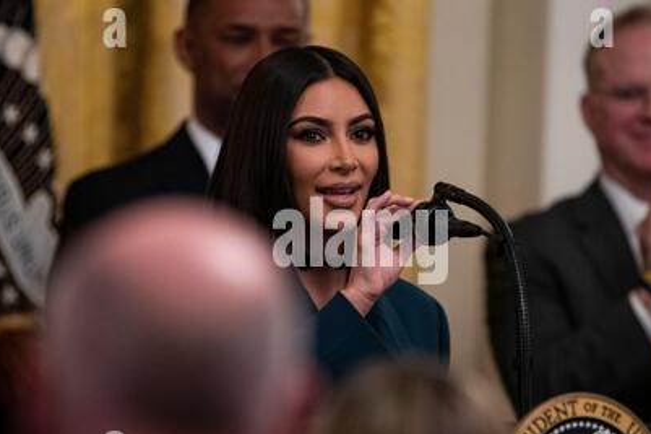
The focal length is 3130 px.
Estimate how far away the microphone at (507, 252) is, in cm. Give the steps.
Edges: (415, 206), (531, 405)
True size across the line of sight ≈ 37.6 cm
Apparent size = √((531 − 415)² + (405 − 206)²) = 230 px
Depth = focal length × true size / apparent size = 3130 × 37.6 / 230 = 511.7 cm
